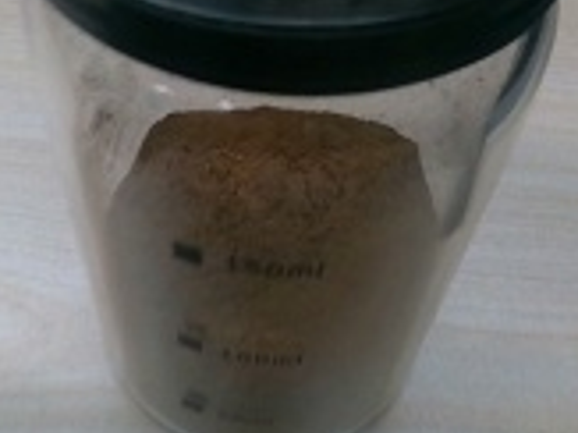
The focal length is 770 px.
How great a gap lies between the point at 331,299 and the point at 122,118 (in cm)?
3.2

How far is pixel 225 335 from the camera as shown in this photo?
0.310ft

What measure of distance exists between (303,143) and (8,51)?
14.3 cm

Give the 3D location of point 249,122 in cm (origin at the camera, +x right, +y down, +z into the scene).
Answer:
(-0.4, -0.8, 6.7)

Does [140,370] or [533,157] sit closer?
[140,370]

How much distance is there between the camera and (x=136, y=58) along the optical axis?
2.55 inches

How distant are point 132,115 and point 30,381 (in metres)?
0.083

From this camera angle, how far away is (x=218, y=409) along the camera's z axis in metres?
0.114

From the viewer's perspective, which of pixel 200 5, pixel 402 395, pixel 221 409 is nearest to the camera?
pixel 200 5

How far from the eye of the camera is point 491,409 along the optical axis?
142 mm

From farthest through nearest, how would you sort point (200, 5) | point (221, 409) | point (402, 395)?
point (402, 395) → point (221, 409) → point (200, 5)

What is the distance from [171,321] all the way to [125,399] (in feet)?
0.156

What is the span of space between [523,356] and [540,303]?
0.042 feet

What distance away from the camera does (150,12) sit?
6.0 cm

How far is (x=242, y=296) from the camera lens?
87 mm

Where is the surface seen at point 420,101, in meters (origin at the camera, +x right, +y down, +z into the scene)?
(0.011, -0.010, 0.068)

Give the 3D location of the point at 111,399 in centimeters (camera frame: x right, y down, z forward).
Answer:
(-3.2, 3.3, 13.7)

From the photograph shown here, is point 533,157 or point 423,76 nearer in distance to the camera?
point 423,76

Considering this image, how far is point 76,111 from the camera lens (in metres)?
0.079

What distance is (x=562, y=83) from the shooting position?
194 millimetres

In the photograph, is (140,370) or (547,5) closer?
(547,5)

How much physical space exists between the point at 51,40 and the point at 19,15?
13.6 cm

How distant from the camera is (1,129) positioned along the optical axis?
172 mm
